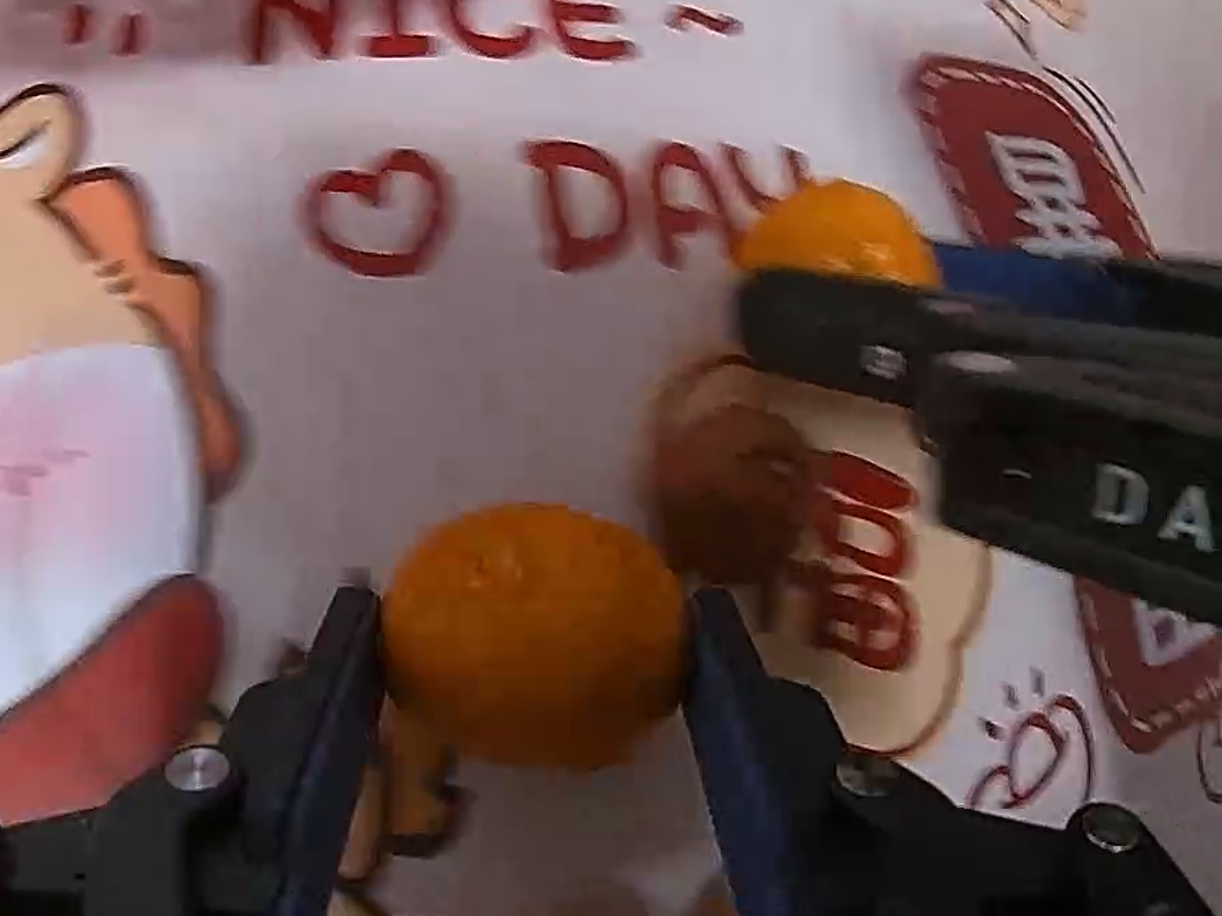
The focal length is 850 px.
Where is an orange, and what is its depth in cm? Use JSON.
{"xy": [536, 624], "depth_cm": 9.9}
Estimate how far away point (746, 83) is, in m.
0.198
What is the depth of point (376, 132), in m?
0.170
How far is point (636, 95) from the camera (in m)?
0.188
